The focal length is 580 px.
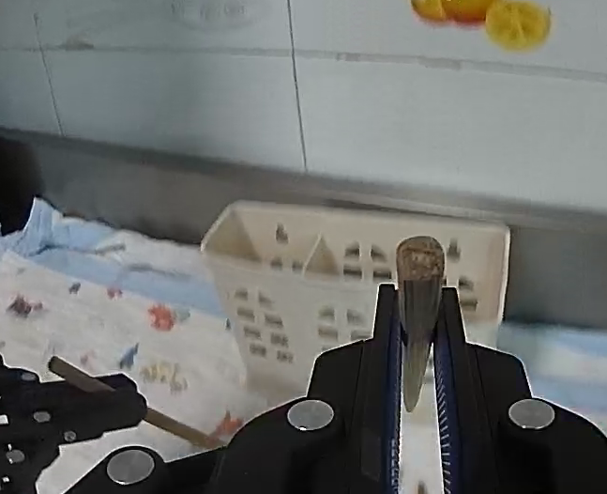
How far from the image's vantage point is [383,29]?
0.397 m

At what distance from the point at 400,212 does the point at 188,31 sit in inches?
9.52

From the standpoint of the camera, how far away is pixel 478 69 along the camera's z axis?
1.257 ft

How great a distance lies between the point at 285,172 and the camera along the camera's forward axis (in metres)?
0.511

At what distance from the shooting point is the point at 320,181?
49.4 cm

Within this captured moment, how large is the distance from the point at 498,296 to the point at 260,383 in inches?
8.07

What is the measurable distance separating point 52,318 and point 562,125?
1.665 feet

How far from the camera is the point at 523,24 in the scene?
13.69 inches

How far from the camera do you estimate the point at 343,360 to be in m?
0.102

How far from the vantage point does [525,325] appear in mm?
455

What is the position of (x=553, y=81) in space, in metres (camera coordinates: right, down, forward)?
(0.172, -0.113, 0.362)

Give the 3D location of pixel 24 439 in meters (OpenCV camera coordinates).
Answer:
(-0.108, 0.076, 0.194)

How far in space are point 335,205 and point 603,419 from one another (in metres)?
0.276

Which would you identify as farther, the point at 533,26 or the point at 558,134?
the point at 558,134

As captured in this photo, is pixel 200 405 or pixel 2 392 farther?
pixel 200 405

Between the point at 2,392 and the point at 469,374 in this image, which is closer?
the point at 469,374

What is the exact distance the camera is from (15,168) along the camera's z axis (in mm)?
690
